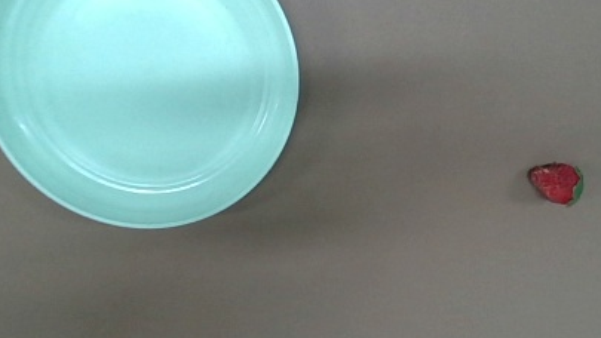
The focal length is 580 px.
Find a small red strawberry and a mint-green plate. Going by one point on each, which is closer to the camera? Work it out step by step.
Small red strawberry: at (558, 181), depth ≈ 41.7 cm
Mint-green plate: at (137, 73), depth ≈ 37.6 cm
Compare the depths: 37.6 < 41.7
Closer to the camera: mint-green plate
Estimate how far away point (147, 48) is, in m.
0.372
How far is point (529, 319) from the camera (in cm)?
47.0
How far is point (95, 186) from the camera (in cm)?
38.7
